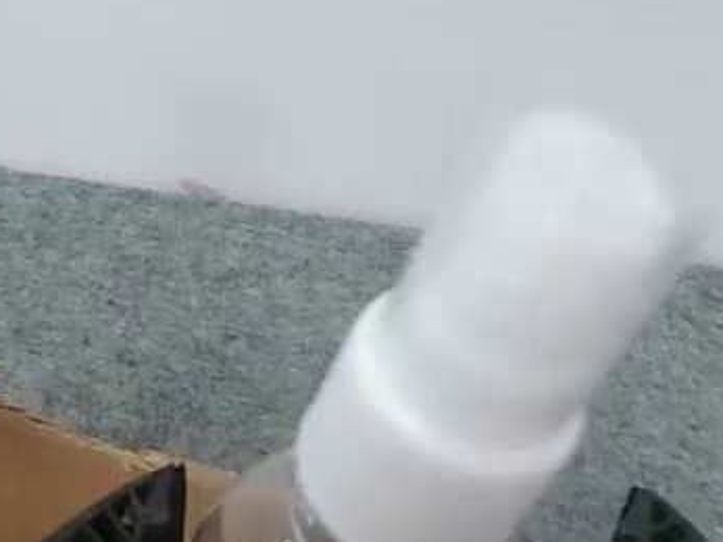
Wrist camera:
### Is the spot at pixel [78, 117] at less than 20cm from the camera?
nope

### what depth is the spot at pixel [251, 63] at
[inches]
The depth is 12.9in.

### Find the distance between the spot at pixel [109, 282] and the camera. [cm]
Roughly 31.6cm.

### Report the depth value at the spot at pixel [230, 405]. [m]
That's 0.285m.

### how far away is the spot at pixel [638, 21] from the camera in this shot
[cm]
Estimated at 31.9cm.

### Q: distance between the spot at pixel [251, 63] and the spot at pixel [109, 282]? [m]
Around 0.090m.

